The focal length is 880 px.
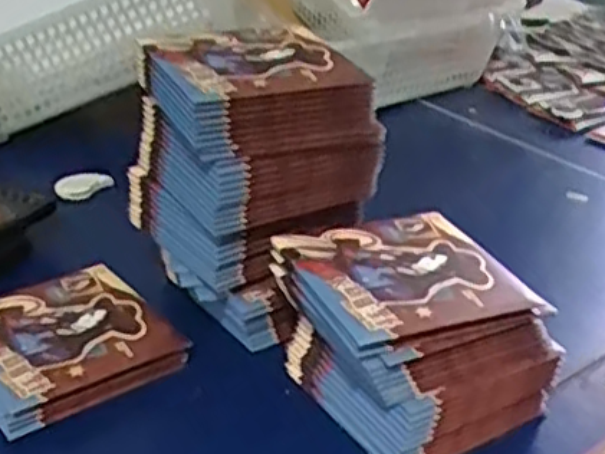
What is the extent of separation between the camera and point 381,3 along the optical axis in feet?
3.012

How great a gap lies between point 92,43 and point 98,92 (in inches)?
2.94

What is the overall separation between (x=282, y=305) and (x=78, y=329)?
0.134 m

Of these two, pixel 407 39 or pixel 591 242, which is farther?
pixel 407 39

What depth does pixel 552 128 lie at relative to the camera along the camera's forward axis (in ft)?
3.288

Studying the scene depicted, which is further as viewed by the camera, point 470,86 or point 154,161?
point 470,86

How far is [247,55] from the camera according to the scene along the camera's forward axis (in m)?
0.565

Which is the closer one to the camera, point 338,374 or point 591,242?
point 338,374

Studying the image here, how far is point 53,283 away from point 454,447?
304mm

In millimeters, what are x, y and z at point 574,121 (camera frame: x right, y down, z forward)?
(315, -123, 1010)

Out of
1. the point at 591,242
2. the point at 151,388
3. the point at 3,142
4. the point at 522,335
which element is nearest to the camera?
the point at 522,335

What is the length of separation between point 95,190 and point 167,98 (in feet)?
1.019

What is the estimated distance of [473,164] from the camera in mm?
1076

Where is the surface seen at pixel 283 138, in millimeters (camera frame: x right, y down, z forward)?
(-11, -53, 529)

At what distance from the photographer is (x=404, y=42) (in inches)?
38.46

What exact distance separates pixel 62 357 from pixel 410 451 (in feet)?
0.726

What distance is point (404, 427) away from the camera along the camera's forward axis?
48.4cm

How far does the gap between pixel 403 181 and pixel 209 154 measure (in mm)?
537

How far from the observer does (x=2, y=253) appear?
2.238 ft

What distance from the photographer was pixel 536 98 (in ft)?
3.495

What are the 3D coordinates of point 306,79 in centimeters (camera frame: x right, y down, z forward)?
(0.3, -8.9, 53.4)

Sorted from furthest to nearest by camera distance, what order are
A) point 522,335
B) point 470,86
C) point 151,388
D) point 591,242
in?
point 470,86
point 591,242
point 151,388
point 522,335

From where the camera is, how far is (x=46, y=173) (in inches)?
34.48
